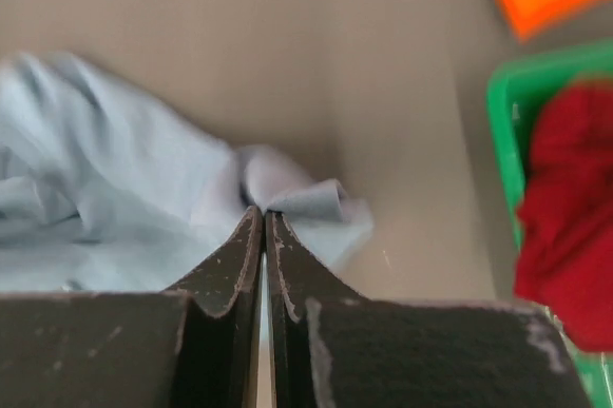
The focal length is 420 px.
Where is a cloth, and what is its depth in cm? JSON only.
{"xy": [564, 266], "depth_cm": 22.6}
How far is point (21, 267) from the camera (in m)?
0.412
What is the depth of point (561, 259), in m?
0.231
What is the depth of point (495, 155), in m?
0.321
